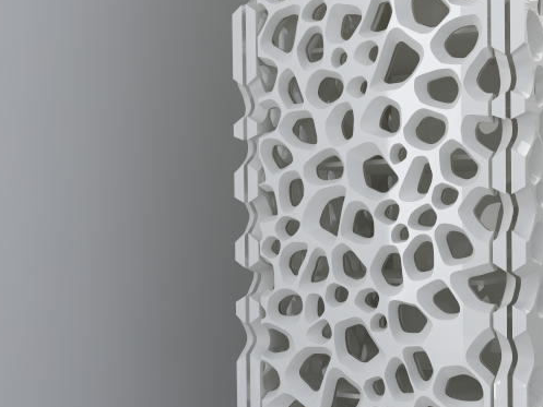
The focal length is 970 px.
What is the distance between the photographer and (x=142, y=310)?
17.0ft

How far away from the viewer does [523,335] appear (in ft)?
11.5

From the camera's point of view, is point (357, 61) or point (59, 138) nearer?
point (357, 61)

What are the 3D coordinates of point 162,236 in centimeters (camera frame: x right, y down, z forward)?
(-61, 18, 534)

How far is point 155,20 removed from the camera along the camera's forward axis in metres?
5.35

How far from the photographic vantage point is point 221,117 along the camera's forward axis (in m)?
5.84

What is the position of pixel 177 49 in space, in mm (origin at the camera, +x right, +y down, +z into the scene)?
(-534, -870, 5504)

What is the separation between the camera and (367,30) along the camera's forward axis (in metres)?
3.89

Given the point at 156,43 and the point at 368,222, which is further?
the point at 156,43

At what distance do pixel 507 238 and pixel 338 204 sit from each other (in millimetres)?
1263

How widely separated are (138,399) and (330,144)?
201 cm

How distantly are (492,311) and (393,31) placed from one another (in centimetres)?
113

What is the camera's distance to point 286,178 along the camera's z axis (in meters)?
4.06

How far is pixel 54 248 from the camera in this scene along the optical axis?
4647 mm

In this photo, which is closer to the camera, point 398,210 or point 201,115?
point 398,210

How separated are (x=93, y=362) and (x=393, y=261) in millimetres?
1593

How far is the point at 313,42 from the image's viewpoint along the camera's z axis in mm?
4075

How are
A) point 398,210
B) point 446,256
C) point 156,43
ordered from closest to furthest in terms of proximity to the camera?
point 446,256
point 398,210
point 156,43

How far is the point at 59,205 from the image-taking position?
4.69m

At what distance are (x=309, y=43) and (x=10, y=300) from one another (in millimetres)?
1788

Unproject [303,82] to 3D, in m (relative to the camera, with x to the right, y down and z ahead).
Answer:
(0.13, -0.49, 4.00)

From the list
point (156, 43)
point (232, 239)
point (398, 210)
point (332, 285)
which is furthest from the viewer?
point (232, 239)

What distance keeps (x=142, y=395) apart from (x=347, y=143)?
6.77 ft
